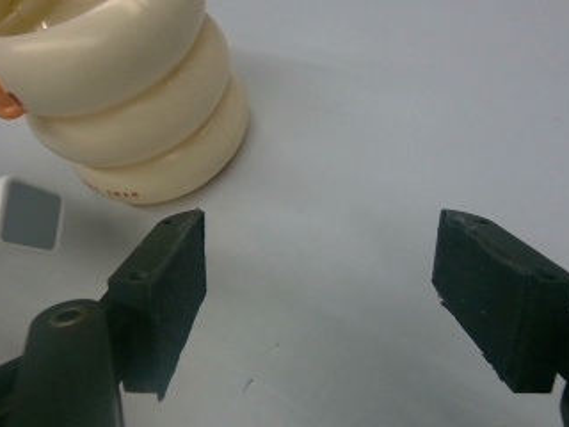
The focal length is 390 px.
* **the surface at column 367, row 166 camera depth:** 19 centimetres
* **the surface at column 390, row 193 observed depth:** 18 centimetres
* **more remote of the surface at column 214, row 253 and the surface at column 168, row 47:** The surface at column 214, row 253
* **the surface at column 20, row 43 camera depth:** 13 centimetres
* **the surface at column 146, row 145 depth value:** 16 centimetres
